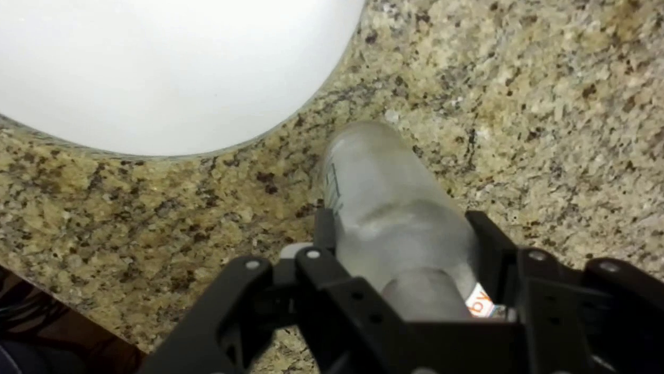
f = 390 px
Out of the spot at (408, 176) and the spot at (627, 188), the one further from the camera is the spot at (627, 188).
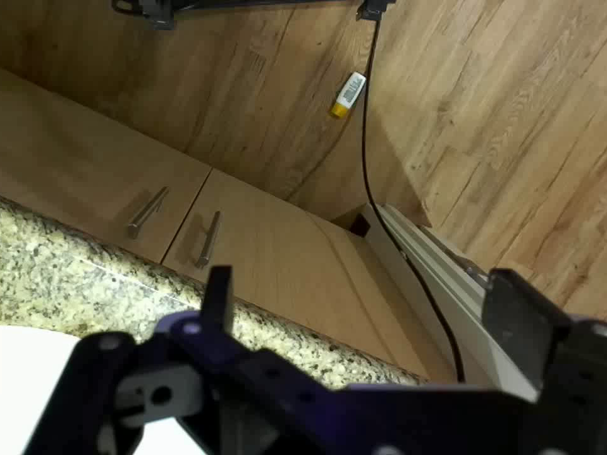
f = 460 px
Out of the spot at (167, 49) and the spot at (127, 391), the one further from the camera is the spot at (167, 49).
